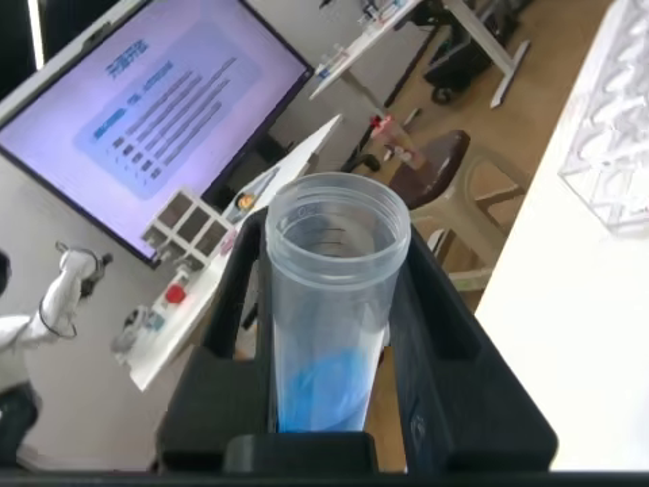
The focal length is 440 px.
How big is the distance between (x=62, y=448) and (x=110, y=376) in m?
0.467

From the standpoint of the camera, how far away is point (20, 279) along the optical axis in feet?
8.051

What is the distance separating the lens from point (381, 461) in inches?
52.68

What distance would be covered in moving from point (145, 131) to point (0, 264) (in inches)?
53.75

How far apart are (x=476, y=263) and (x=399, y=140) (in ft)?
1.876

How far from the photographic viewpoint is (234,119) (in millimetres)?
2942

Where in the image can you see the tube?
[331, 311]

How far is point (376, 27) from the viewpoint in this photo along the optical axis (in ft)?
8.163

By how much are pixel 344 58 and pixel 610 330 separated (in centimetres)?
274.6

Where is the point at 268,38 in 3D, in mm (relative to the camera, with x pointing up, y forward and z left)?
(1486, 3130, 410)

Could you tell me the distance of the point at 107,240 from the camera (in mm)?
2723

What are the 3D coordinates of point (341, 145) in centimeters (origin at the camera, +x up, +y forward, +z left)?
(83.4, 373.7, -13.6)

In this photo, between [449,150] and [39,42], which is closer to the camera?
[449,150]

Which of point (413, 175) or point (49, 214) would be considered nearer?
point (413, 175)

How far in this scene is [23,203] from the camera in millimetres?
2500

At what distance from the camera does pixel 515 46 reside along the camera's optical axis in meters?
2.740

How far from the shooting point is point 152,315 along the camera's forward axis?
1768 millimetres

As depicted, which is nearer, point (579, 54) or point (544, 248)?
point (544, 248)
